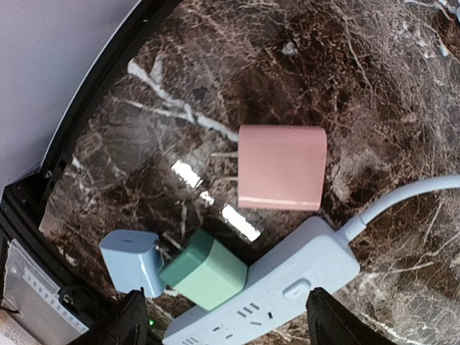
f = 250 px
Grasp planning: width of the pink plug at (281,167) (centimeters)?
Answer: 4 centimeters
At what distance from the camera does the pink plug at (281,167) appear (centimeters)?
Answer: 11 centimeters
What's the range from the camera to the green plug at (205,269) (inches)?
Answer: 6 inches
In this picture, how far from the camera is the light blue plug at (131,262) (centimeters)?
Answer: 15 centimeters
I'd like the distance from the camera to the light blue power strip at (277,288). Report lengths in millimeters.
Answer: 136 millimeters
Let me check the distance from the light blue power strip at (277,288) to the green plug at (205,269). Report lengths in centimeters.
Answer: 5 centimeters
